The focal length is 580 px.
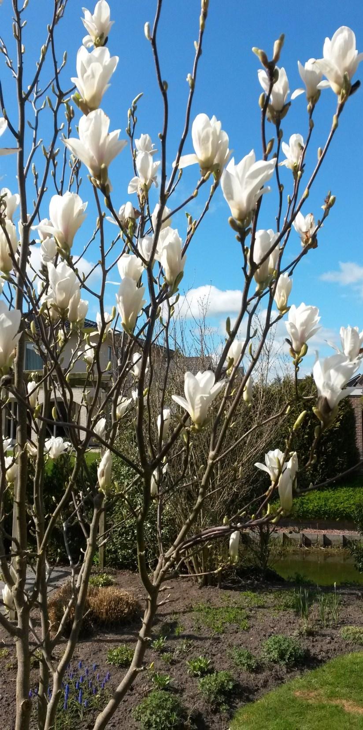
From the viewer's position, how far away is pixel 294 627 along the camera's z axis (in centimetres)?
459

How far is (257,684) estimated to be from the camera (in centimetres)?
385

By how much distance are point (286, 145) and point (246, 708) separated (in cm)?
339

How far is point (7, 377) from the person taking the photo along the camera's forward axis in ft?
3.88

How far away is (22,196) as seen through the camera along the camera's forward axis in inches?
69.1

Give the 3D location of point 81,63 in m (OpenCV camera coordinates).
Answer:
(-0.20, -0.60, 1.17)

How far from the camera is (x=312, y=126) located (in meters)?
1.29

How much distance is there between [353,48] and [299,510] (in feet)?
31.5

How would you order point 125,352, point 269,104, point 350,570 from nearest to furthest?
point 269,104
point 125,352
point 350,570

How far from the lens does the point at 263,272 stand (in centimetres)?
127

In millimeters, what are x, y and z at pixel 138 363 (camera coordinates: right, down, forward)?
(-172, -8, 2326)

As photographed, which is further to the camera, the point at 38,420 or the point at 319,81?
the point at 38,420

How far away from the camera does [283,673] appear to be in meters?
4.02

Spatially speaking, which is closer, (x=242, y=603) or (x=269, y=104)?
(x=269, y=104)

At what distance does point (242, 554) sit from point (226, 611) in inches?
62.7

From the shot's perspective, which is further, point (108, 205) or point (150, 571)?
point (150, 571)

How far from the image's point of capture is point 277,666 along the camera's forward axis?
4070mm

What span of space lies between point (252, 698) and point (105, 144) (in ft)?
12.2

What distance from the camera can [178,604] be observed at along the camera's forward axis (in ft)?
16.5

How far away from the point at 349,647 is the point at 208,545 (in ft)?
10.9

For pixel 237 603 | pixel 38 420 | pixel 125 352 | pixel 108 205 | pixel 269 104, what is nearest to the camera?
pixel 108 205

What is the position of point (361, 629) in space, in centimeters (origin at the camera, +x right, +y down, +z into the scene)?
(142, 209, 459)

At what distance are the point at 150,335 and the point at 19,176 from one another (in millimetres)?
876
